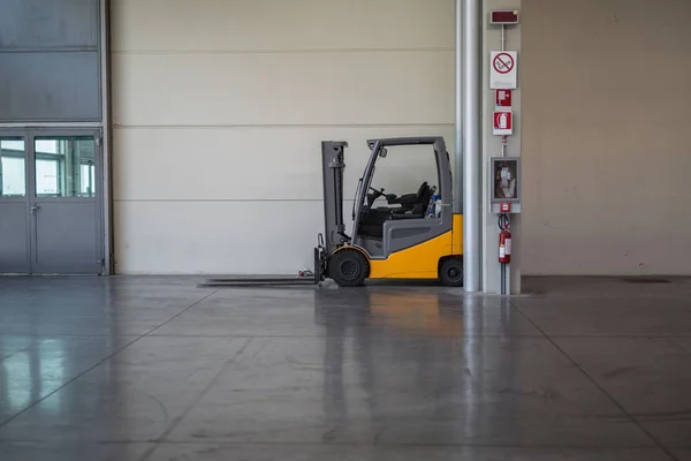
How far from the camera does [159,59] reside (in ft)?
40.7

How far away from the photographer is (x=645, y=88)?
12125 millimetres

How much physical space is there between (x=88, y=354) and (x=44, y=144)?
789cm

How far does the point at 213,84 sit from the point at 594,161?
278 inches

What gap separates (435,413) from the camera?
4273 mm

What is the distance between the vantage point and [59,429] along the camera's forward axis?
4016mm

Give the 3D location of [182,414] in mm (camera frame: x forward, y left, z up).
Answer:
(4285, 1031, -1162)

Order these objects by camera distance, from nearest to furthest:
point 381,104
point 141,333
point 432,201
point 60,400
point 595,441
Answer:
point 595,441
point 60,400
point 141,333
point 432,201
point 381,104

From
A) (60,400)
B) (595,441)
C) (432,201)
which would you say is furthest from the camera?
(432,201)

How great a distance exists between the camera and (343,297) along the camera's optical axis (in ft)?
30.9

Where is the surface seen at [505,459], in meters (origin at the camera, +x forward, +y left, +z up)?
(3.50, -0.82, -1.18)

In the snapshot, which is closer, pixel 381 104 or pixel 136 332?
pixel 136 332

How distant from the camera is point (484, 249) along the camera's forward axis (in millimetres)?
9562

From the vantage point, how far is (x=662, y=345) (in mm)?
6254

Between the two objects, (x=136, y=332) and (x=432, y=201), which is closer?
(x=136, y=332)

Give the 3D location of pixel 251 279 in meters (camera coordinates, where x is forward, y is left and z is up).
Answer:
(11.05, 1.53, -0.80)

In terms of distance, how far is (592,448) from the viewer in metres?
3.64

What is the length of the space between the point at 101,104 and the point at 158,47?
1459mm

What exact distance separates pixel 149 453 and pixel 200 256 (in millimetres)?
9061

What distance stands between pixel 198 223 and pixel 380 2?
5176 mm

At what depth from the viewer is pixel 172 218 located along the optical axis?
41.0ft

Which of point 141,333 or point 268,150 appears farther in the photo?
point 268,150

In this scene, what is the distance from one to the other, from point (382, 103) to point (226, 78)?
9.48 ft
